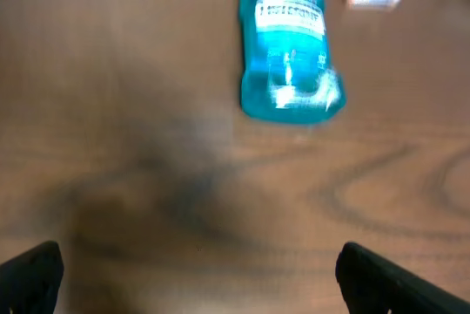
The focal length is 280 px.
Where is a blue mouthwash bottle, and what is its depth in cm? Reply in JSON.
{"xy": [291, 60], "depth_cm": 20.8}
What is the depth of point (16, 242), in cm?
17.1
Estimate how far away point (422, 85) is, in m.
0.26
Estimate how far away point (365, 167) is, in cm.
22.0
